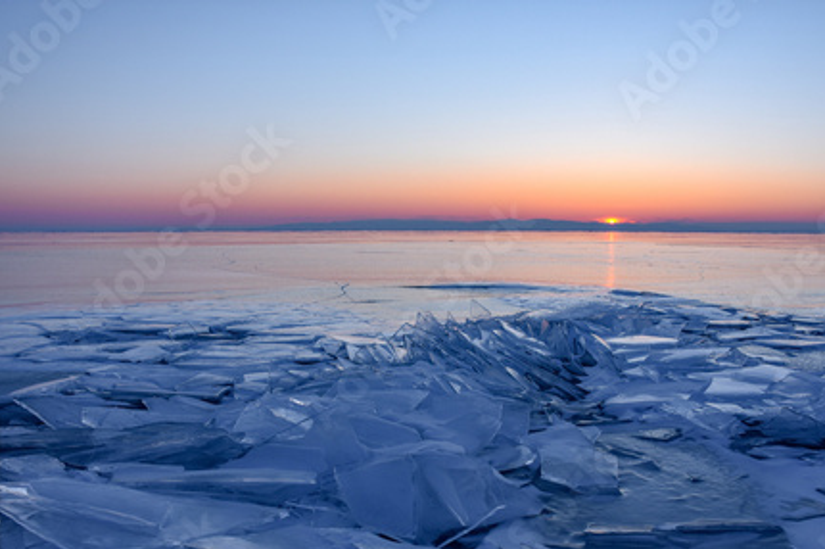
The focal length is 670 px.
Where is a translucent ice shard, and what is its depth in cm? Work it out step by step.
Pixel: (119, 517)
Endpoints: (0, 507), (275, 519)
Span in the image = √((275 - 0)² + (519 - 507)²) = 275 px
Physical span ≈ 72.0 cm
Depth = focal length · physical span / span in the image = 670 · 72.0 / 275 = 175.4 cm
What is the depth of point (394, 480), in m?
1.948
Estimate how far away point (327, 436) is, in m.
2.256
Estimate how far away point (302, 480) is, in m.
2.065
